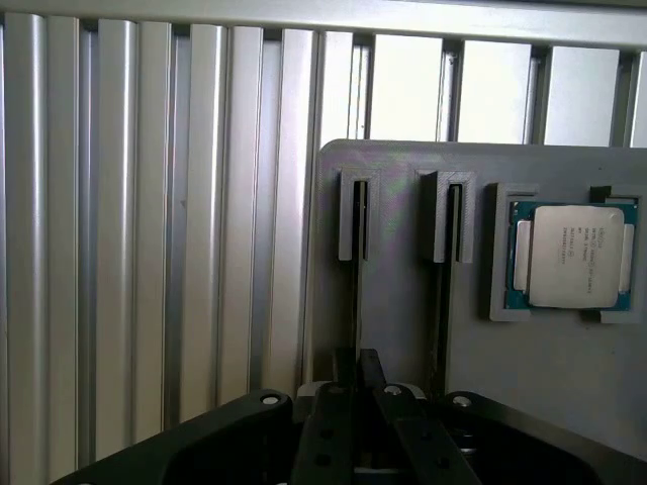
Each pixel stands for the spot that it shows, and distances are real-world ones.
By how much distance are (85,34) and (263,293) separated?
141mm

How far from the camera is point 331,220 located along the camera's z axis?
175mm

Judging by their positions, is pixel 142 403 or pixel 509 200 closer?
pixel 509 200

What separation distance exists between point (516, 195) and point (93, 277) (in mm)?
189

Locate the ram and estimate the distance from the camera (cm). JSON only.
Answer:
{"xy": [356, 288], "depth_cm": 16.8}

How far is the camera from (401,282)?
173 mm

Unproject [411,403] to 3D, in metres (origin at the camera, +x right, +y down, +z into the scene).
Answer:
(0.023, 0.041, 0.103)

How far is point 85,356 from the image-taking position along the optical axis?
184mm

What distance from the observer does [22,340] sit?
7.15 inches

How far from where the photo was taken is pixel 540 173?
17.0 cm

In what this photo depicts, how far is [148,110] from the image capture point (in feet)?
0.579

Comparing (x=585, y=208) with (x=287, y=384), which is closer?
(x=585, y=208)

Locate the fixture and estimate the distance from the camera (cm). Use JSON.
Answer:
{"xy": [526, 384], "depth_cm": 17.7}

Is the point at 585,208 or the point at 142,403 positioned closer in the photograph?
the point at 585,208

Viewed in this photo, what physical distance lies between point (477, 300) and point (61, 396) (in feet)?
0.641

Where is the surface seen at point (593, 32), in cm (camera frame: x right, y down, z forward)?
(12.1, -9.6, 17.5)

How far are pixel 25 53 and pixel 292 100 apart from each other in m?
0.119

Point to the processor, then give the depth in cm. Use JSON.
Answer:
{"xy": [576, 256], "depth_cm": 15.9}

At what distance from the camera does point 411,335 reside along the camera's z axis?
175 millimetres

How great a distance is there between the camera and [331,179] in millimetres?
172
